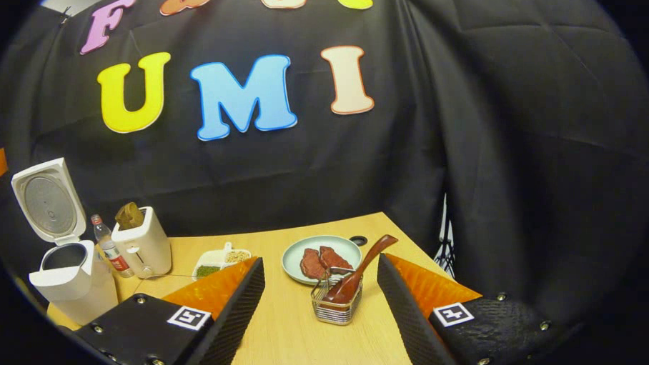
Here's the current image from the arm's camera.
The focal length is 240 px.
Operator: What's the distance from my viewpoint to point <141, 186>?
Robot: 63 centimetres
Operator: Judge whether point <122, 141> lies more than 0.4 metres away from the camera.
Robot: yes
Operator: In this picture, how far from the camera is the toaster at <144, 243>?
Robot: 41 centimetres
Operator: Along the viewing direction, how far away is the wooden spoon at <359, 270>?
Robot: 37 centimetres
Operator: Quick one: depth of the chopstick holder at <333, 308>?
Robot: 34 centimetres
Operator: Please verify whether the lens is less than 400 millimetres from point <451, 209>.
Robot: no
